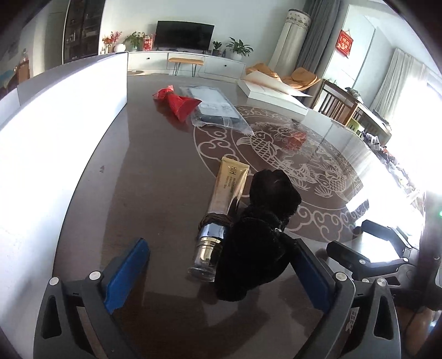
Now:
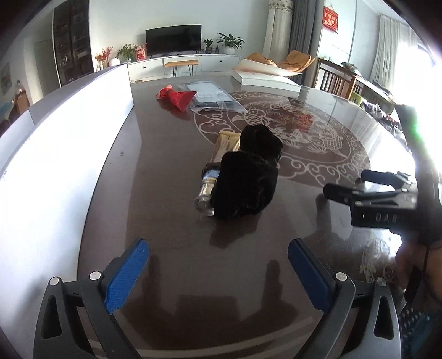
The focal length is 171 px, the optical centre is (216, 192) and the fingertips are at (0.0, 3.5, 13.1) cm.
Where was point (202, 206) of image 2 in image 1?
[199, 273]
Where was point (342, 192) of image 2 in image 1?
[347, 255]
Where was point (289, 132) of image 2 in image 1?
[297, 168]
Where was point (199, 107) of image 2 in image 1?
[201, 120]
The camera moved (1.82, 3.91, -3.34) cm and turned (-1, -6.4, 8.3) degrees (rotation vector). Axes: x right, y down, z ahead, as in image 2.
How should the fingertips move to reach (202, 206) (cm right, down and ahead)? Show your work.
Match in image 1: (199, 273)
Lens distortion: too large to triangulate
Depth by eye ≈ 13.5 cm
Right of the camera = (x - centre x) · depth / focal length = (202 - 216) · 13.5 / 171 = -1.1 cm
Down from the camera = (y - centre y) · depth / focal length = (206 - 192) · 13.5 / 171 = 1.1 cm
Offset = (right, down, depth) - fingertips = (-1.1, 1.1, 13.5) - (0.0, 3.5, 13.1) = (-1.1, -2.4, 0.4) cm
Between the fingers? no
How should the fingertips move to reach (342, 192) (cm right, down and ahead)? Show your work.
Match in image 1: (347, 255)
Lens distortion: too large to triangulate
Depth by eye ≈ 13.7 cm
Right of the camera ≈ 12.5 cm
Down from the camera ≈ 0.0 cm
Offset = (right, down, depth) - fingertips = (12.5, 0.0, 13.7) - (0.0, 3.5, 13.1) = (12.5, -3.5, 0.6) cm
Between the fingers? no
